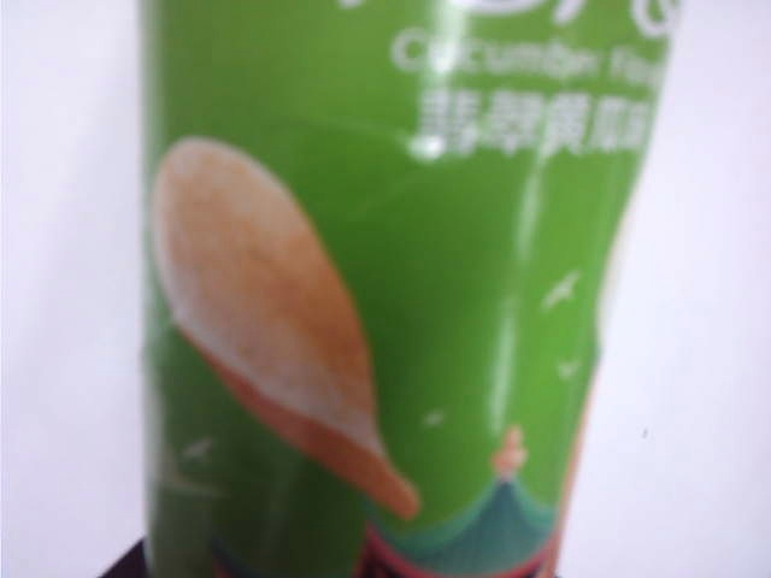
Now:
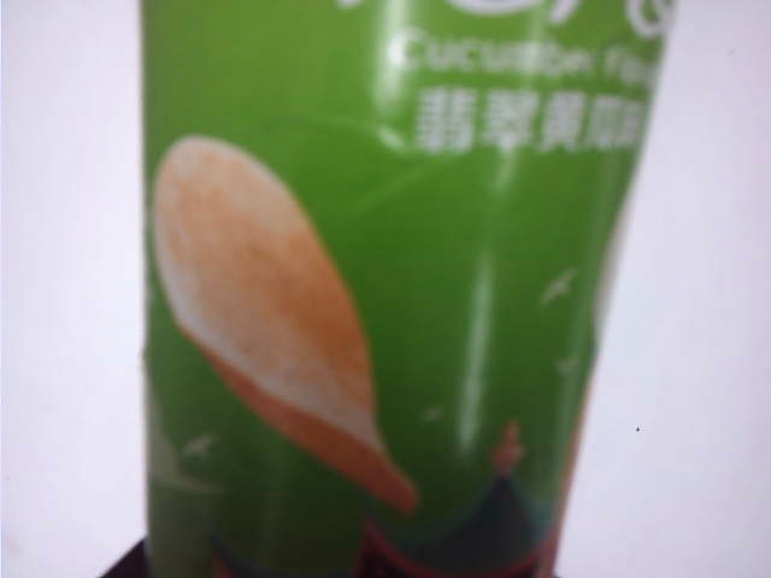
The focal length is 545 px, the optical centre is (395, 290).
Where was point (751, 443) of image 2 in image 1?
[756, 462]
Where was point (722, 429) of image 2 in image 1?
[731, 445]
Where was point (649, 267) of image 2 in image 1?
[696, 242]
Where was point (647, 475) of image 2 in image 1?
[642, 495]
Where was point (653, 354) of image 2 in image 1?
[678, 352]
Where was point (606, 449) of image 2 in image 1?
[603, 464]
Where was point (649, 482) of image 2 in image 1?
[643, 504]
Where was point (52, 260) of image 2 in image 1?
out of view
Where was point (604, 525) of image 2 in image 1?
[583, 554]
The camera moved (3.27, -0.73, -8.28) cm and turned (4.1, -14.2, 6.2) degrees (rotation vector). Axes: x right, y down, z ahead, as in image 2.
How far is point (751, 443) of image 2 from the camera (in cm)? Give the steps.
Same point in image 1: (756, 462)
Lens distortion: small
Without the rotation = (756, 462) rotated by (-4.1, 14.2, -6.2) degrees = (1035, 495)
Shift in x = 1035 - 751 = 284 px
Pixels from centre = 1035 - 395 = 640 px
Depth = (focal length * move right - pixels from centre * move ahead) / shift = (545 * 3.27 - 640 * (-8.28)) / 284 = (1782.15 - (-5299.2)) / 284 = 7081.35 / 284 = 24.9 cm
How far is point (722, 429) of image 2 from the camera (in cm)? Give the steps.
Same point in image 1: (731, 445)
Lens distortion: small
Without the rotation = (731, 445) rotated by (-4.1, 14.2, -6.2) degrees = (992, 474)
Shift in x = 992 - 722 = 270 px
Pixels from centre = 992 - 395 = 597 px
Depth = (focal length * move right - pixels from centre * move ahead) / shift = (545 * 3.27 - 597 * (-8.28)) / 270 = (1782.15 - (-4943.16)) / 270 = 6725.31 / 270 = 24.9 cm
